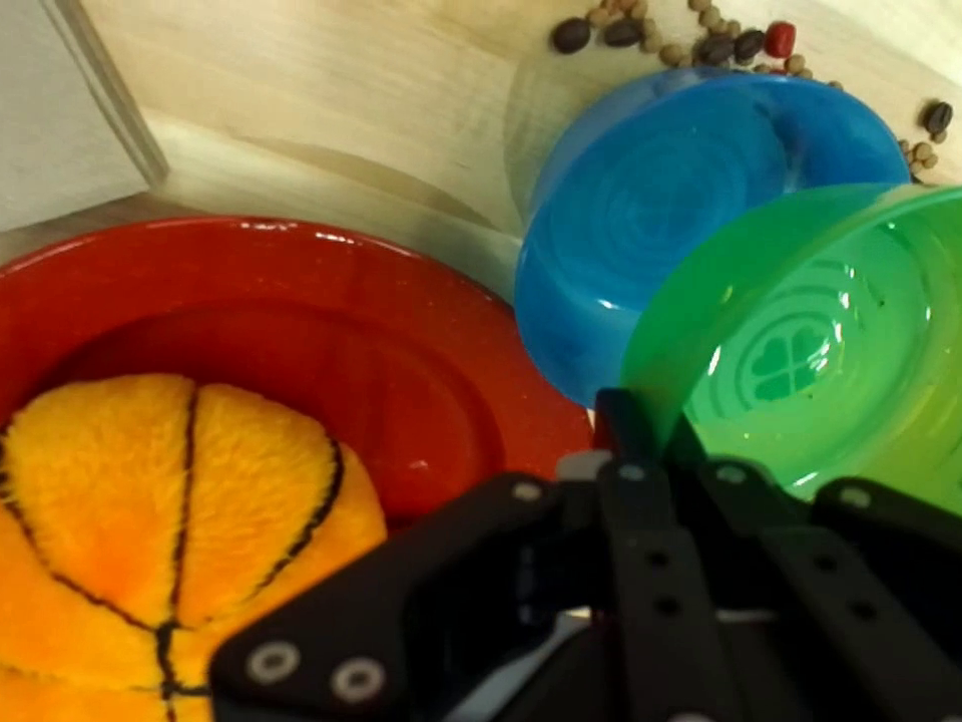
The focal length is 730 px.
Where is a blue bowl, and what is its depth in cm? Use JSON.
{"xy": [669, 210], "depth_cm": 24.5}
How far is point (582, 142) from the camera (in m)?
0.197
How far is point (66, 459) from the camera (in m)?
0.198
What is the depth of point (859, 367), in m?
0.203
